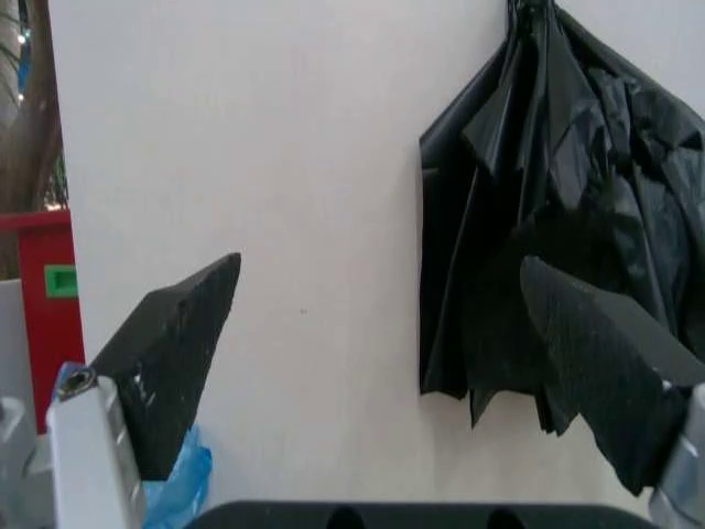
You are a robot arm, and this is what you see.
Q1. Estimate the distance from the camera to the hanging bag at (550, 220).
A) 0.404 meters
B) 0.289 meters
C) 0.147 meters
D) 0.206 meters
A1. A

Q2. Estimate the distance from the camera to pixel (528, 196).
A) 0.869 meters
B) 0.420 meters
A2. B

Q3. Estimate the distance from the camera to pixel (606, 258).
A) 0.410 meters
B) 0.250 meters
A3. A

Q4. Estimate the distance from the camera to pixel (444, 306).
A) 0.488 meters
B) 0.868 meters
C) 0.274 meters
A4. A

Q5. Estimate the distance from the camera to pixel (317, 444).
A) 0.274 meters
B) 0.589 meters
A5. B

Q6. Estimate the distance from the camera to pixel (175, 256).
A) 0.387 meters
B) 0.554 meters
A6. B

